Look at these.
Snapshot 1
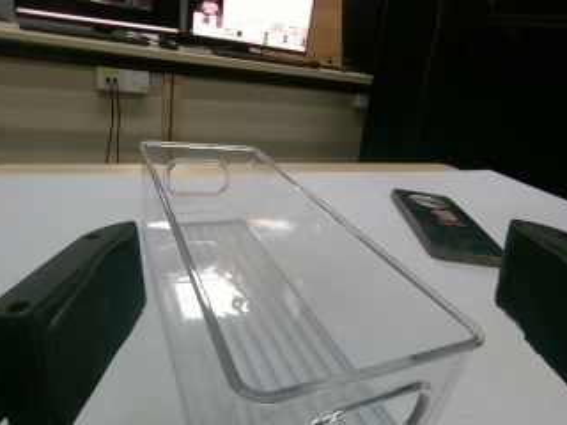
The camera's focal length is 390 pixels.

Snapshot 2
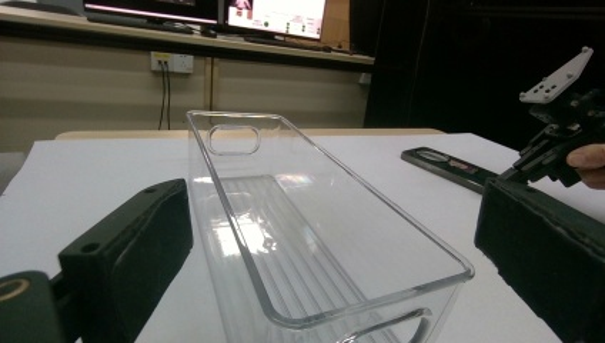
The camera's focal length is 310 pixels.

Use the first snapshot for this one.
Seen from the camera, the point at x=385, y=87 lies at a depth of 58.8 in.
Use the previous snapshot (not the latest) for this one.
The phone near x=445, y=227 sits 15.9 in from the camera.
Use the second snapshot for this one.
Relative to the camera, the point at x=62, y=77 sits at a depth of 46.3 in.
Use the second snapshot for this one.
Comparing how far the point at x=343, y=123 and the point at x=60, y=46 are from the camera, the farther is the point at x=343, y=123.
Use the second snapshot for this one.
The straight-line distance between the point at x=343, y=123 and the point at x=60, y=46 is 56.9 in.
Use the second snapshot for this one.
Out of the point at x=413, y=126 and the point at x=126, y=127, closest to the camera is the point at x=126, y=127.
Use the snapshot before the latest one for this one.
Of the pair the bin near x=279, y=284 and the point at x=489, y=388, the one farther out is the bin near x=279, y=284.
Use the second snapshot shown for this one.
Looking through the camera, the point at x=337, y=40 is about 89.5 in away.
